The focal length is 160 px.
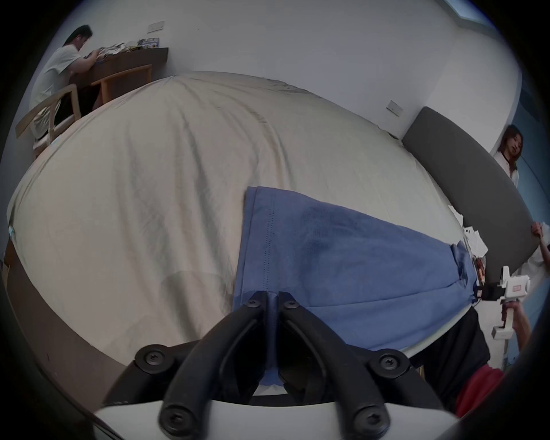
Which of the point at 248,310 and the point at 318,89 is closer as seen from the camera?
the point at 248,310

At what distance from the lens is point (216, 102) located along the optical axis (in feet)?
1.146

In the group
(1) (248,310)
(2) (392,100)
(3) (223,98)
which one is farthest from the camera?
(2) (392,100)

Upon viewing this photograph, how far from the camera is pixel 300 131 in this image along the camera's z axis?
0.346 meters

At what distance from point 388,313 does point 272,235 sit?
0.164 meters

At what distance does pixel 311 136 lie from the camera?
348mm

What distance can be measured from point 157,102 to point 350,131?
66.1 cm

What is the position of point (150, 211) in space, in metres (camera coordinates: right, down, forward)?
(-0.129, -0.010, 0.137)

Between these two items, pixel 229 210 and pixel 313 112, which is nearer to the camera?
pixel 229 210

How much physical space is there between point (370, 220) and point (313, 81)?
1.295m

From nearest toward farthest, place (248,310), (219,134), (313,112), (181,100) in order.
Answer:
(248,310), (219,134), (181,100), (313,112)

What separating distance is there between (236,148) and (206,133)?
6.9cm

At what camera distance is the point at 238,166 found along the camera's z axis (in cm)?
20.6

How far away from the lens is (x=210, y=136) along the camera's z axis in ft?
0.769

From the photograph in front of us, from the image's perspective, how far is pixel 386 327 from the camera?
5.05 inches

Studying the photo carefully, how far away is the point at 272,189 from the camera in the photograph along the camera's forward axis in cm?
19.0

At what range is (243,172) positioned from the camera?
201 mm

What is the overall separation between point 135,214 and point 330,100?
1455 millimetres

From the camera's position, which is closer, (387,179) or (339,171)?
(339,171)

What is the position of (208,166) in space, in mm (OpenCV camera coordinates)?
(-86, -71, 193)

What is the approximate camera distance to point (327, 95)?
100.9 cm

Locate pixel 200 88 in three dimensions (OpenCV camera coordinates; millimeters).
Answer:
(-278, -496, 436)
